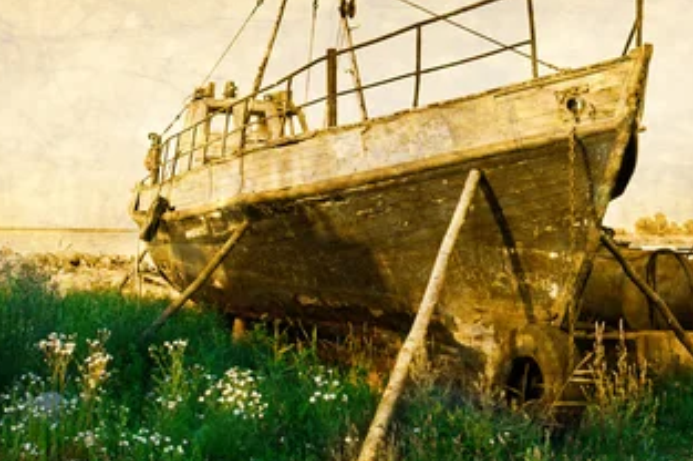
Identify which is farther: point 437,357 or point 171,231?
point 171,231

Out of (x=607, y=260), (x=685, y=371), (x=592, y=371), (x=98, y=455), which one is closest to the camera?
(x=98, y=455)

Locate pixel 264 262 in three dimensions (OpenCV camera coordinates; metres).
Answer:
(-1.04, 0.40, 10.46)

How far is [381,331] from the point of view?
9.25 metres

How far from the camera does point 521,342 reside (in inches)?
306

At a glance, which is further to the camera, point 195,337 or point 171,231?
point 171,231

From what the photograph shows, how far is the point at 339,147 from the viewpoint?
889 centimetres

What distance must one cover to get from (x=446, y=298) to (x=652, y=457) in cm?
250

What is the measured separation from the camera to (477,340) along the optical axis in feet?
27.0

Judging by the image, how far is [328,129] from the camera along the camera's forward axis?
9.05 m

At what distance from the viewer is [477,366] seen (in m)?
8.21

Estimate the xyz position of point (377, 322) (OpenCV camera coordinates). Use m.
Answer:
(0.34, 1.01, 9.22)

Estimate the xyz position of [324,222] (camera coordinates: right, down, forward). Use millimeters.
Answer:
(-246, -90, 9118)

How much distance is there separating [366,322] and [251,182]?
2.34m

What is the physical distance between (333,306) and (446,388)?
9.18 feet

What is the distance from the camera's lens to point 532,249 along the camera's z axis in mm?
7807

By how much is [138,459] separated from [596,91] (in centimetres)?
486

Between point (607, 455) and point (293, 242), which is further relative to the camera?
point (293, 242)

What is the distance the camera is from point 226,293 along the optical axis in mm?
11984

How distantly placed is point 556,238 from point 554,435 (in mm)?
1769

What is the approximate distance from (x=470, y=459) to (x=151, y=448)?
2.27 m

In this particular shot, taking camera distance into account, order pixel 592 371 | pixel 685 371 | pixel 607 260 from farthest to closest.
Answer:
pixel 607 260 → pixel 685 371 → pixel 592 371

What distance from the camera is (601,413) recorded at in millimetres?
7110
